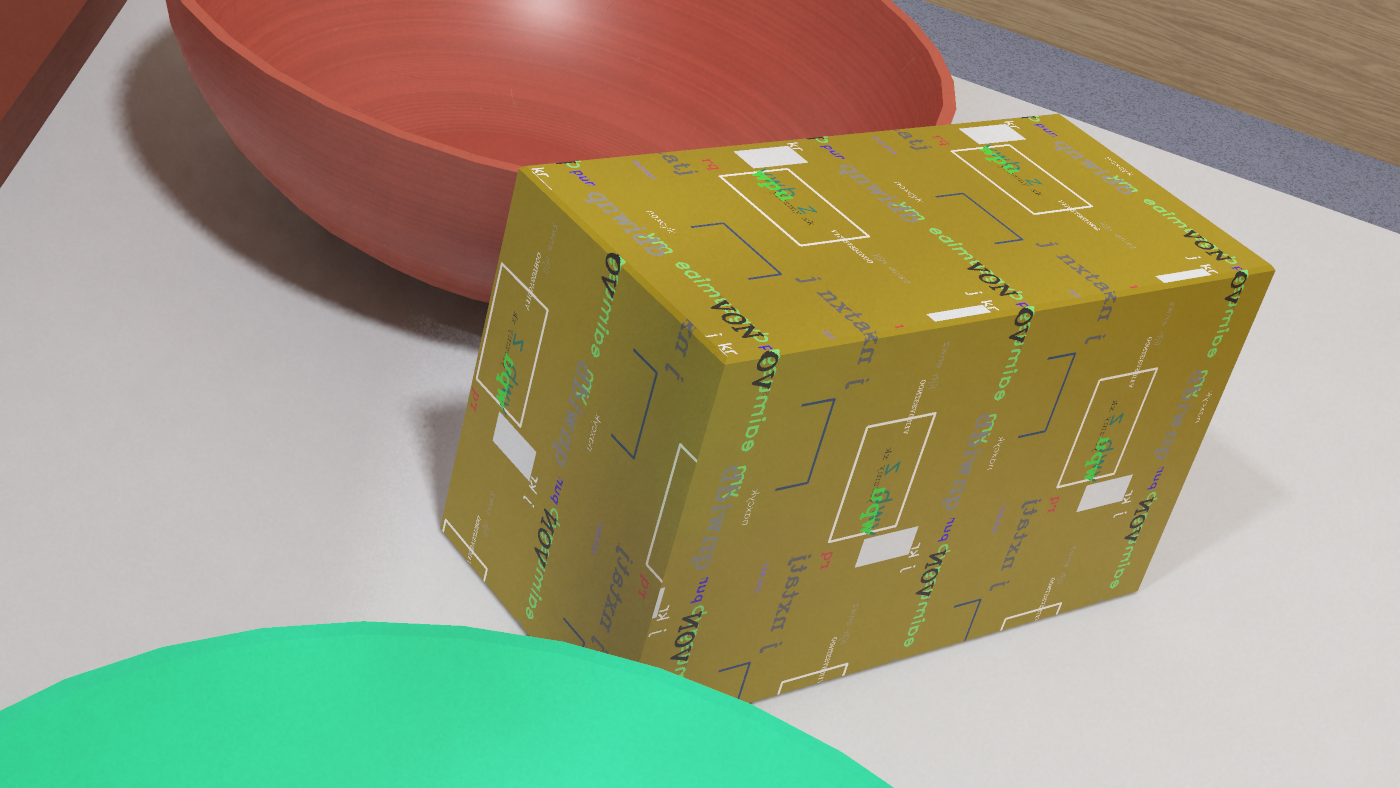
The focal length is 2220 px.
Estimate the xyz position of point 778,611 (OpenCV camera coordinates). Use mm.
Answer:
(13, 37, 375)

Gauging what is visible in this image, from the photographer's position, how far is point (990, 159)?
1.362 feet

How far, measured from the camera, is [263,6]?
51.5cm

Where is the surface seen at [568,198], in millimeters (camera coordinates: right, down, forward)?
(-21, -32, 362)

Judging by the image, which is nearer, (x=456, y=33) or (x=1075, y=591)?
(x=1075, y=591)

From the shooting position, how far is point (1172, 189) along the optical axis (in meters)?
0.621

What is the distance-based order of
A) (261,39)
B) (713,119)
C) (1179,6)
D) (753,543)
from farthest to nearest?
1. (1179,6)
2. (713,119)
3. (261,39)
4. (753,543)

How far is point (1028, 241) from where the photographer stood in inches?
15.32

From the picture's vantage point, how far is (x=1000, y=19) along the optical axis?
2868 mm

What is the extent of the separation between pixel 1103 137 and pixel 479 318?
24.0 centimetres

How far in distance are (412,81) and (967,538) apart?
0.700 ft

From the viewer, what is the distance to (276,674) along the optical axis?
318 millimetres

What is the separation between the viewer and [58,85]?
0.506 m

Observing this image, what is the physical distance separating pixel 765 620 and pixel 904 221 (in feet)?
0.239

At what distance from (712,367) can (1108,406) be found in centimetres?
9.7

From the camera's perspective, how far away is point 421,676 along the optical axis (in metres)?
0.327

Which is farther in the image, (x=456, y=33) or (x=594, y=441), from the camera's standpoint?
(x=456, y=33)
